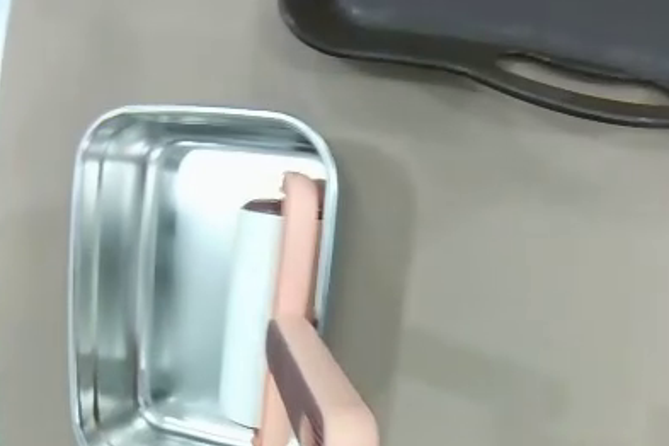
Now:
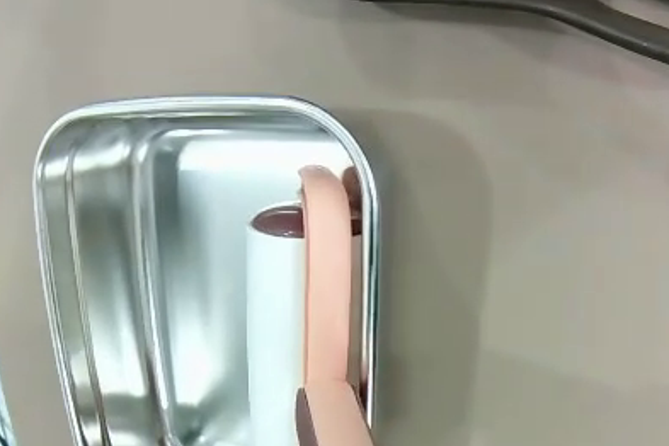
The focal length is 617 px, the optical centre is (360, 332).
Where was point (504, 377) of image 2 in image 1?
[419, 347]
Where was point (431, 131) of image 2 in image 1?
[375, 157]
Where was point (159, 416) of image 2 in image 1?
[135, 376]
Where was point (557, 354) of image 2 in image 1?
[461, 330]
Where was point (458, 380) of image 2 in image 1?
[384, 349]
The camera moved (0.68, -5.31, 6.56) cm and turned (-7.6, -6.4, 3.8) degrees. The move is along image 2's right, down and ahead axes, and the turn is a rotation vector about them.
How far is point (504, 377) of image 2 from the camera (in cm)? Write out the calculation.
Match in image 1: (419, 347)
Lens distortion: small
With the camera's turn undone = (419, 347) rotated by (7.6, 6.4, -3.8) degrees = (488, 258)
Parallax in y = 258 - 377 = -119 px
Pixels from centre = 258 - 332 = -74 px
Depth = (focal length * move down - pixels from centre * move ahead) / parallax = (617 * (-5.31) - (-74) * 6.56) / (-119) = (-3276.27 - (-485.44)) / (-119) = -2790.83 / (-119) = 23.5 cm
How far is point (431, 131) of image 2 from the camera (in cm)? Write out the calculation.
Match in image 1: (375, 157)
Lens distortion: too large to triangulate
Depth ~ 20.8 cm
